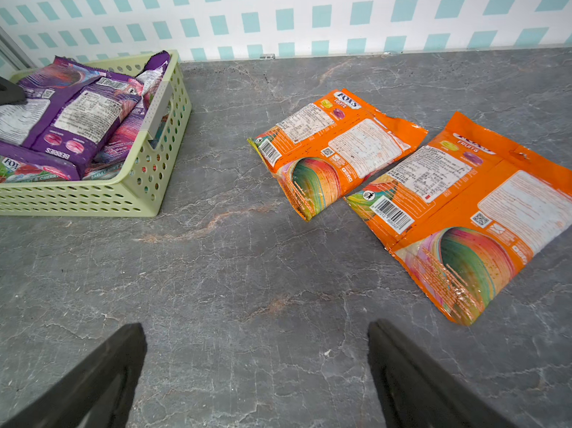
1. Should the TCP slide left or right to align with the pale yellow-green basket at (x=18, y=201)?
[A] right
[B] left
[B]
2. Estimate the left/right move needed to align the gripper with the orange bag at (x=468, y=208).
[A] right by 20 cm
[B] left by 20 cm
[A]
3. How far should the end effector advance along its axis to be level with the orange bag at (x=468, y=208)?
[A] 7 cm
[B] 14 cm
[B]
4. Quick check: fingertips to the pale yellow-green basket, along the approach axis, how far?
[A] 10 cm
[B] 45 cm
[C] 21 cm
[D] 5 cm
[C]
